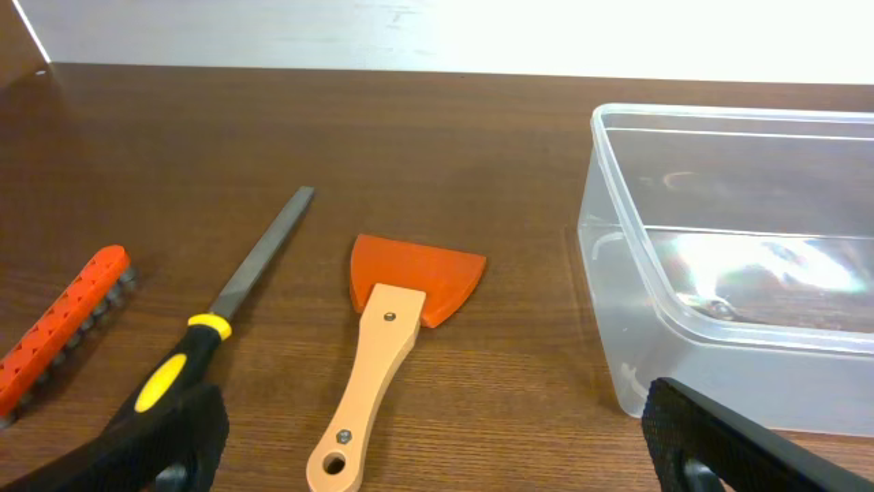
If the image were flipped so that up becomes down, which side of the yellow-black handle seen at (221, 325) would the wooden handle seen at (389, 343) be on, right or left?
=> right
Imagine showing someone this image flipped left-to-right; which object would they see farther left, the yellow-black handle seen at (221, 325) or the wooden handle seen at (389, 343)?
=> the wooden handle
